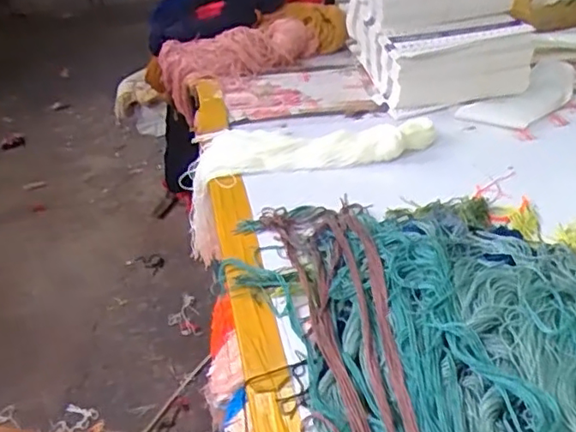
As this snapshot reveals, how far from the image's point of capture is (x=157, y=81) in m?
1.172

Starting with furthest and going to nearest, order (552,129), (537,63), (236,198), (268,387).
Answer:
(537,63), (552,129), (236,198), (268,387)

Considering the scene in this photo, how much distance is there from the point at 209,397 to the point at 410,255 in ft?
1.387

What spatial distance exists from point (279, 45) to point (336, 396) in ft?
2.426

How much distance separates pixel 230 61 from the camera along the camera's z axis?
3.369 ft

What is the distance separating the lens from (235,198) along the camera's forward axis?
2.616 feet

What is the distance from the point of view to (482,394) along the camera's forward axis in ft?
1.384

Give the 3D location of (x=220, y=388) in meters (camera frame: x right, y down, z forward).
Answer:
(-0.093, 0.238, 0.816)

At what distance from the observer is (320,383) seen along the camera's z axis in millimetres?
503

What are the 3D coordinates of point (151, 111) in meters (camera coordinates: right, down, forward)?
(-0.360, -0.276, 1.602)

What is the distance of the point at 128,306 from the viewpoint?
4.884ft

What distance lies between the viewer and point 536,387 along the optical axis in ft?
1.324

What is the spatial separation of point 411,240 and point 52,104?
2046mm

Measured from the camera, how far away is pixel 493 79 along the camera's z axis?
96.3 centimetres

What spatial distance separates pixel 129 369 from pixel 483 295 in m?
1.058

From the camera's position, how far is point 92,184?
1876 mm

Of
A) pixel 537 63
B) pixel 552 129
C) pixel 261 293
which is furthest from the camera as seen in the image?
pixel 537 63

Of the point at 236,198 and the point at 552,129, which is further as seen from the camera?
the point at 552,129

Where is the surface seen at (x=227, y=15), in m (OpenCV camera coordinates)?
(-0.108, -0.359, 1.094)

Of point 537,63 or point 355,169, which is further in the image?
point 537,63

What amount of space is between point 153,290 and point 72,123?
107.1 cm

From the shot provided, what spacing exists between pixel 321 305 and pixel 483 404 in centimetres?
20.0

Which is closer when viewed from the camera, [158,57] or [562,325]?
[562,325]
